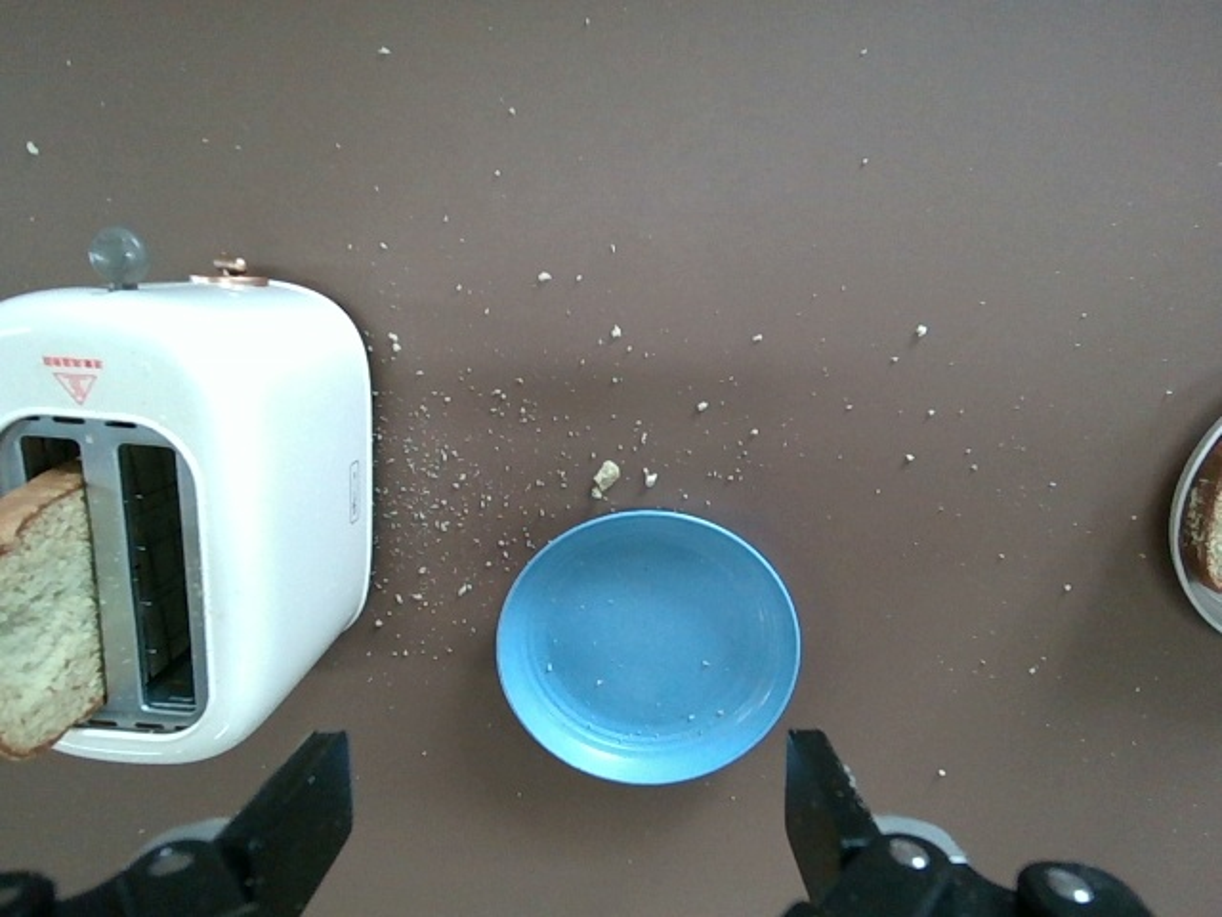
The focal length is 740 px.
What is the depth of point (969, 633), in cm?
50.0
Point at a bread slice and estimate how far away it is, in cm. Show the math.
Location: (52, 686)
Endpoints: (52, 470), (52, 744)
Span in pixels = 744 - 470 = 274 px
Actual span ≈ 11.7 cm
Depth = focal length × actual span / span in pixels = 740 × 11.7 / 274 = 31.6 cm
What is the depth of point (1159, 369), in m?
0.452
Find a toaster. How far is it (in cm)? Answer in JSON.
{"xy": [210, 400], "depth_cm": 30.6}
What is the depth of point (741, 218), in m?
0.434
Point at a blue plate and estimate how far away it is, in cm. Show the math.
Location: (652, 644)
Endpoints: (547, 748), (750, 545)
Span in pixels = √((750 - 547)² + (748 - 545)²) = 287 px
Actual span ≈ 19.7 cm
Depth = focal length × actual span / span in pixels = 740 × 19.7 / 287 = 50.8 cm
